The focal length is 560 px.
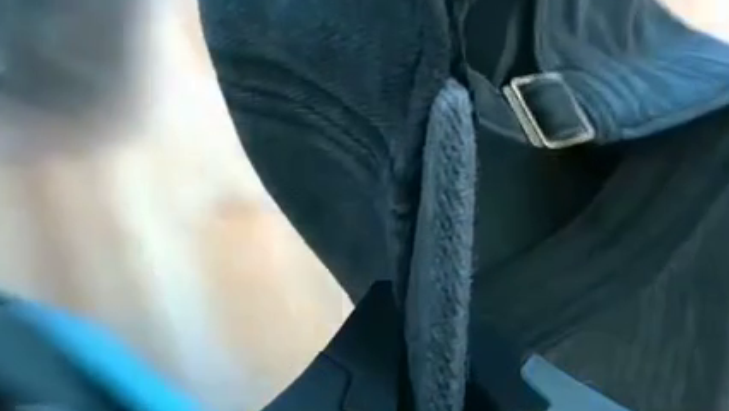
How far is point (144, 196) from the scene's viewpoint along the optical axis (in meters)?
0.375

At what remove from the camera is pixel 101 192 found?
385 mm

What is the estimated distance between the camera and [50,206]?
0.394 metres

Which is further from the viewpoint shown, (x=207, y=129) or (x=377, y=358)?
(x=207, y=129)

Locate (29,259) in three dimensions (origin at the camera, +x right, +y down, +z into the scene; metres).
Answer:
(-0.234, 0.038, 0.387)

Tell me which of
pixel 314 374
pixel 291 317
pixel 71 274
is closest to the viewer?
pixel 314 374

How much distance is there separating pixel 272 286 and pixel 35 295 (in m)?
0.177

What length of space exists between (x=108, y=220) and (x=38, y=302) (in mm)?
74

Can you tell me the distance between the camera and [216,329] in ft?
1.100

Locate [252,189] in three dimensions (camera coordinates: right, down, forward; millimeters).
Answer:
(-71, -10, 354)

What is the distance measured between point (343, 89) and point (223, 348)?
26.3cm

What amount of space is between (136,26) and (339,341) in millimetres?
404

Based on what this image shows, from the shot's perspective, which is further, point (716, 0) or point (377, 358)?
point (716, 0)

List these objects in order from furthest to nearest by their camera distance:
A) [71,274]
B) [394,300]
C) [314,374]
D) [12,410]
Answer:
[71,274] > [12,410] > [394,300] > [314,374]

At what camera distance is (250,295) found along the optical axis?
335 mm

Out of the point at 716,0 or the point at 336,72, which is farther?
the point at 716,0

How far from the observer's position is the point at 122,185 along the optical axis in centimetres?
38.2

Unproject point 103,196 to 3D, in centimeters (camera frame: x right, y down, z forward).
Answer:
(-18.0, -0.6, 38.4)

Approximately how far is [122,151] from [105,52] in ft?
0.261

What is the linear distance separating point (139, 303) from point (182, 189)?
78 mm

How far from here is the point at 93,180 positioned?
1.278 ft

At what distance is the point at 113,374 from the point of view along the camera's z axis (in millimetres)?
276

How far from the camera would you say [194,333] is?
1.111ft
